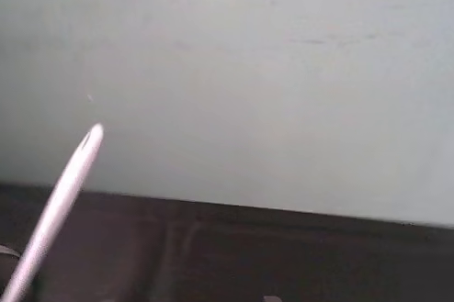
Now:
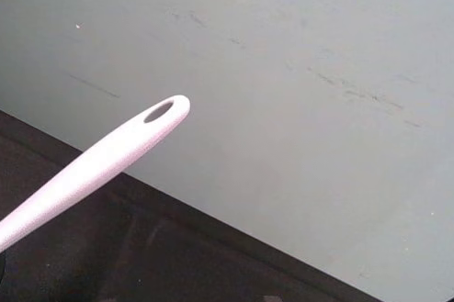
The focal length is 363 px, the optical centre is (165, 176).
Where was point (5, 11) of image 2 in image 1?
[31, 106]
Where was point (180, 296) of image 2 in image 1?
[222, 281]
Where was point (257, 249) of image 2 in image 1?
[289, 219]
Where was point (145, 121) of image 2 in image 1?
[82, 156]
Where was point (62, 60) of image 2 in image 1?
[88, 125]
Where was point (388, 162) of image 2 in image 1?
[416, 89]
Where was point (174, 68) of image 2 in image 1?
[178, 92]
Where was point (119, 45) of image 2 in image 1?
[127, 93]
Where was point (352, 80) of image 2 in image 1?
[340, 31]
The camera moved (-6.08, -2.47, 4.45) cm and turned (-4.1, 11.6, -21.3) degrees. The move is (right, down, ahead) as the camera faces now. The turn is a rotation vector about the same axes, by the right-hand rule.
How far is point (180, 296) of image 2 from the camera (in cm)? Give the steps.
Match in image 1: (222, 281)
Lens distortion: small
Corrected for the turn = (222, 281) rotated by (4.1, -11.6, 21.3) degrees = (113, 254)
Disparity in x = 113 - 180 = -67 px
Pixels from centre = 113 - 165 = -52 px
Depth = (focal length × move right - pixels from centre × move ahead) / disparity = (363 × (-6.08) - (-52) × 4.45) / (-67) = (-2207.04 - (-231.4)) / (-67) = -1975.64 / (-67) = 29.5 cm
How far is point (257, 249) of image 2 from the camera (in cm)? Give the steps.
Match in image 1: (289, 219)
Lens distortion: small
Corrected for the turn = (289, 219) rotated by (4.1, -11.6, 21.3) degrees = (194, 219)
Disparity in x = 194 - 257 = -63 px
Pixels from centre = 194 - 165 = 29 px
Depth = (focal length × move right - pixels from centre × move ahead) / disparity = (363 × (-6.08) - 29 × 4.45) / (-63) = (-2207.04 - 129.05) / (-63) = -2336.09 / (-63) = 37.1 cm
